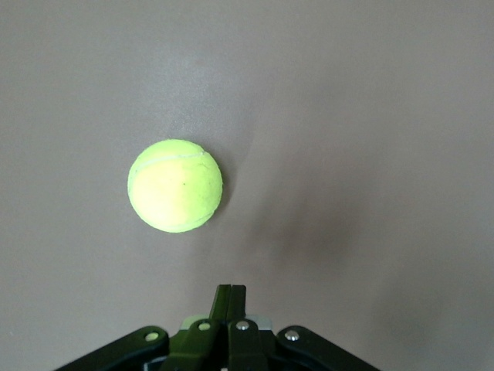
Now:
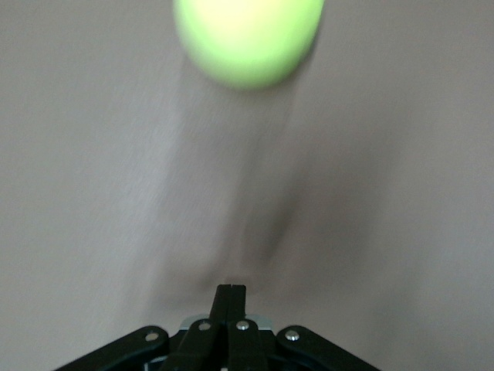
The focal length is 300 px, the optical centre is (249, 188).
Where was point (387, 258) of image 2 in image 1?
[356, 19]
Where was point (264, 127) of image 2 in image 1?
out of view
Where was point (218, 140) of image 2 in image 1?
out of view
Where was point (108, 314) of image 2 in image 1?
[156, 48]
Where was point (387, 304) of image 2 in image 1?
[356, 54]
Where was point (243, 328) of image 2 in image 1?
on the gripper
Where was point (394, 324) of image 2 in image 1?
[361, 70]
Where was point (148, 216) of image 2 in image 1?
out of view
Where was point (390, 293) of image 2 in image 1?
[358, 46]
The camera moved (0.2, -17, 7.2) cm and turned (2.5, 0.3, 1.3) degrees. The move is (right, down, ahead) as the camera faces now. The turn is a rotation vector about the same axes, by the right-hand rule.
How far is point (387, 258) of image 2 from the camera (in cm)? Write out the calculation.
Match in image 1: (356, 19)
Lens distortion: small
Corrected for the turn = (356, 19) rotated by (-2.5, -0.3, -1.3) degrees = (348, 34)
Parallax in y = 34 - 258 = -224 px
Pixels from centre = 34 - 188 = -154 px
Depth = (focal length × move down - pixels from centre × move ahead) / parallax = (300 × (-17) - (-154) × 7.2) / (-224) = (-5100 - (-1108.8)) / (-224) = -3991.2 / (-224) = 17.8 cm
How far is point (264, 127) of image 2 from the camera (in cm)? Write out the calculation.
Match in image 1: out of view, so can't triangulate
Depth by eye ≈ 16.6 cm
